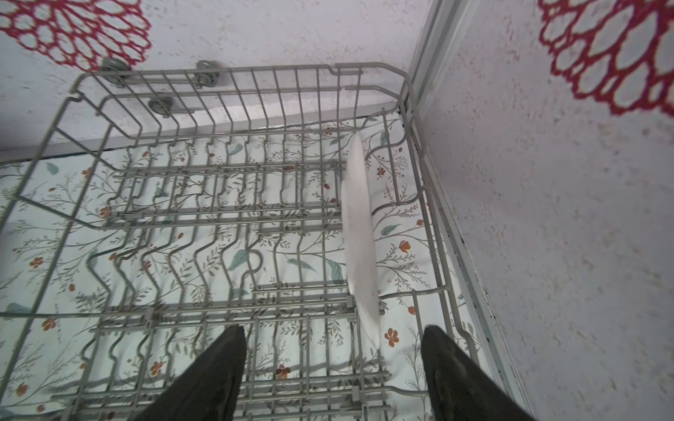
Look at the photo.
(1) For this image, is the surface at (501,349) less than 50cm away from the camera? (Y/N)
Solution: Y
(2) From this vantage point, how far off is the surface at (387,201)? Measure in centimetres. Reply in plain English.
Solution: The surface at (387,201) sits 34.4cm from the camera.
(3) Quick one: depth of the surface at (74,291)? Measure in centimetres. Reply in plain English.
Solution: From the lens, the surface at (74,291) is about 28.8cm away.
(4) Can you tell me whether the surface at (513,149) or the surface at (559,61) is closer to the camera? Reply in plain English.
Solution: Between the surface at (513,149) and the surface at (559,61), the lens is nearest to the surface at (559,61).
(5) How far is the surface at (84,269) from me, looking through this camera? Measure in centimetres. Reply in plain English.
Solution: The depth of the surface at (84,269) is 29.8cm.
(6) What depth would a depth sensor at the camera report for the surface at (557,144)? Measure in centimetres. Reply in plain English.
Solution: Measured from the camera, the surface at (557,144) is 22.4cm away.
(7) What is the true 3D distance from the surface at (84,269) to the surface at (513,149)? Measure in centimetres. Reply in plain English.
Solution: In the real scene, the surface at (84,269) and the surface at (513,149) are separated by 54.2cm, point to point.
